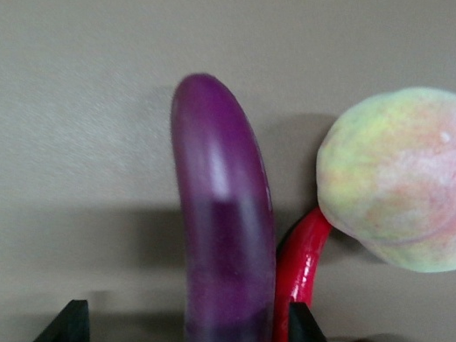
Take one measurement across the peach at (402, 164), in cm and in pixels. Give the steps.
Real size ≈ 7.1 cm
Edge pixels: (402, 90), (402, 267)
Apparent size = 267 − 90 = 177 px
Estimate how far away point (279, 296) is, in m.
0.159
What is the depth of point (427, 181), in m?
0.116
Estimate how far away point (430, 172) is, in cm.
11.5
